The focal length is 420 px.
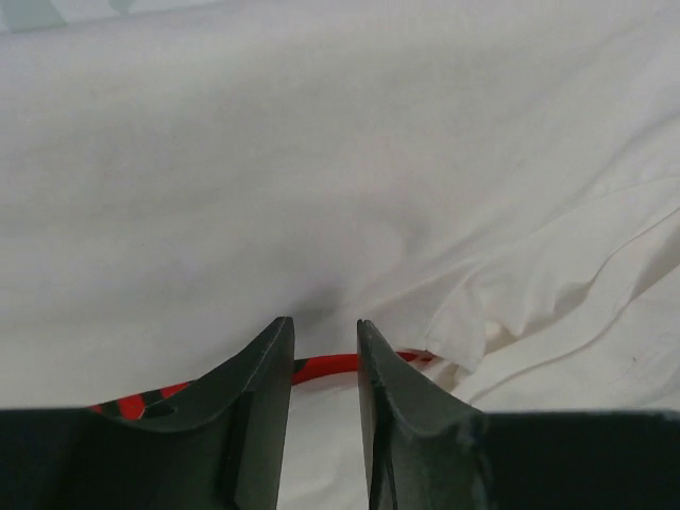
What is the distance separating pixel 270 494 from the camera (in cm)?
9.8

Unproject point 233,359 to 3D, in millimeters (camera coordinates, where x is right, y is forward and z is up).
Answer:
(-28, 102, -25)

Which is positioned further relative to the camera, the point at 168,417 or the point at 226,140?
the point at 226,140

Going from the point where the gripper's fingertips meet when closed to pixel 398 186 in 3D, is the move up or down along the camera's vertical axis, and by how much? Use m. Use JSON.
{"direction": "up", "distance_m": 0.053}

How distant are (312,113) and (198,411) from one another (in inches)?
4.35

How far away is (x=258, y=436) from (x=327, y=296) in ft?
0.308

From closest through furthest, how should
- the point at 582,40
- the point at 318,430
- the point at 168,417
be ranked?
the point at 168,417
the point at 582,40
the point at 318,430

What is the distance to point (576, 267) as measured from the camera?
197 millimetres

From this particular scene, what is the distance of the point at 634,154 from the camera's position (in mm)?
179

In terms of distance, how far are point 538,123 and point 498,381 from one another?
12.3 cm

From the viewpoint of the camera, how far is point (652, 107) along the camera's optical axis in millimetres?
174

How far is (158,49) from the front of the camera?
13.1 centimetres

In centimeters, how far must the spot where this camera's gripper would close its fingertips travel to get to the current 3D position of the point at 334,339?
3.3

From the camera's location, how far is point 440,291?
184 millimetres

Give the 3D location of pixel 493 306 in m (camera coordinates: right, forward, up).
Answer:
(0.068, 0.192, -0.022)

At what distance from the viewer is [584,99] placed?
166mm

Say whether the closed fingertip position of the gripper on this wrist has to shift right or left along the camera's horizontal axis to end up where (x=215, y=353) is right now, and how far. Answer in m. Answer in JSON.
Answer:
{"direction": "left", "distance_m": 0.045}

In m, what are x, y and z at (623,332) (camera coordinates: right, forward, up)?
(0.145, 0.214, -0.038)

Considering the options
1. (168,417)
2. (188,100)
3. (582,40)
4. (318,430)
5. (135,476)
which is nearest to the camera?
(135,476)

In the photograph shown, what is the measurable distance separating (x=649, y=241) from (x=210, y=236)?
200 millimetres

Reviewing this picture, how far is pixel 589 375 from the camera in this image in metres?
0.219

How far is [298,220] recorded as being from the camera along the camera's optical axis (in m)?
0.162

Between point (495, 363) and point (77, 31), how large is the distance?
0.211 meters

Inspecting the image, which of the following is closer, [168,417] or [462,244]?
[168,417]

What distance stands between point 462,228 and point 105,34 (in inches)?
5.74

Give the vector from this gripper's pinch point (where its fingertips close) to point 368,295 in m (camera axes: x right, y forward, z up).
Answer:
(0.017, 0.029, 0.008)

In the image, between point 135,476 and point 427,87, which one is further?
point 427,87
